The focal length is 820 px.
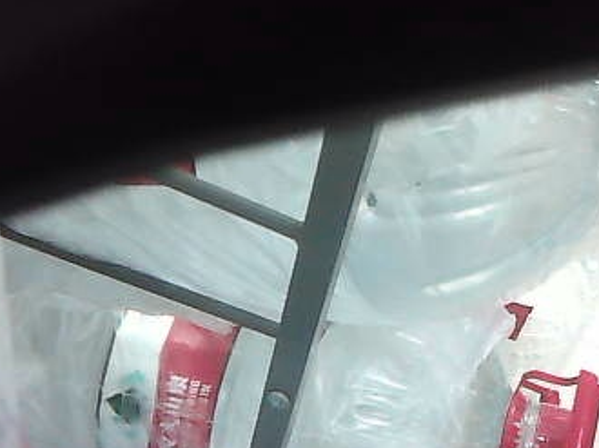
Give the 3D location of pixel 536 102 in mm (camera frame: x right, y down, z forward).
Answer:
(114, -59, 386)

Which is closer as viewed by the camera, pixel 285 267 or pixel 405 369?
pixel 285 267

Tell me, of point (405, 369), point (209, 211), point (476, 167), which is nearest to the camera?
point (476, 167)

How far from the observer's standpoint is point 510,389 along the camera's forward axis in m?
0.636

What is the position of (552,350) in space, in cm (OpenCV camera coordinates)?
(24.5, 12.5, 78.3)

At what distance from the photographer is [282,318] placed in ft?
1.315

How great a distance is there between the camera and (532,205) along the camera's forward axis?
0.401 metres

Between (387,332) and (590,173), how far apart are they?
0.762 ft

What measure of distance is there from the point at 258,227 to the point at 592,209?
6.83 inches

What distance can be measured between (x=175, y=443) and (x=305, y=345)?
235 mm

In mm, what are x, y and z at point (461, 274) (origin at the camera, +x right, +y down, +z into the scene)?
(82, 26, 411)

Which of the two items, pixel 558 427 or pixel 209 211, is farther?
pixel 558 427

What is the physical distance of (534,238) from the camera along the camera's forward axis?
413 mm

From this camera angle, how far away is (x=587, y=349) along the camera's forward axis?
3.088 ft

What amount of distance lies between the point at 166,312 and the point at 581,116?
26.5 cm

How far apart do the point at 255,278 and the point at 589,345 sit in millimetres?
634

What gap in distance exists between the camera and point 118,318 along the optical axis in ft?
2.049

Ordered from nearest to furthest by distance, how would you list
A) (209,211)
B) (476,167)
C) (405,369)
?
(476,167), (209,211), (405,369)

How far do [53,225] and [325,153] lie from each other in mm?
212

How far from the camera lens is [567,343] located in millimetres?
800

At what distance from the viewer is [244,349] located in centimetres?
59.4

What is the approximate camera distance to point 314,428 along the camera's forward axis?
57.3cm
